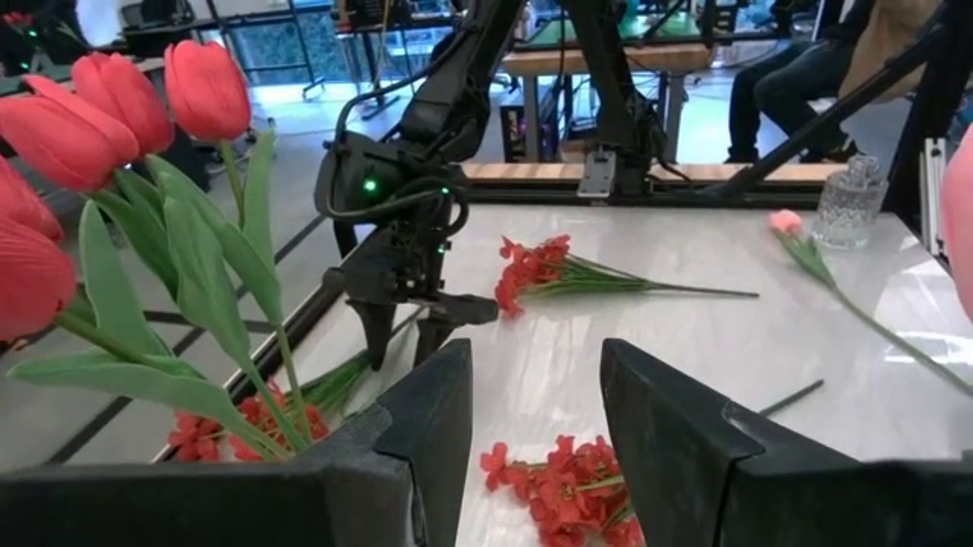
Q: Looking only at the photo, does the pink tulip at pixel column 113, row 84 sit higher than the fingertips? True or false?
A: true
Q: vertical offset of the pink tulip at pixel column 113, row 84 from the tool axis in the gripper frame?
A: 6.2 cm up
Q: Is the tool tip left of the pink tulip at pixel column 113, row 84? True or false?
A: false
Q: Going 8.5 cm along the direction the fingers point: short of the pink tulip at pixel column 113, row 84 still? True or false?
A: true
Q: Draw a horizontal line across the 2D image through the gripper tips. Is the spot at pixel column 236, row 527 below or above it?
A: below
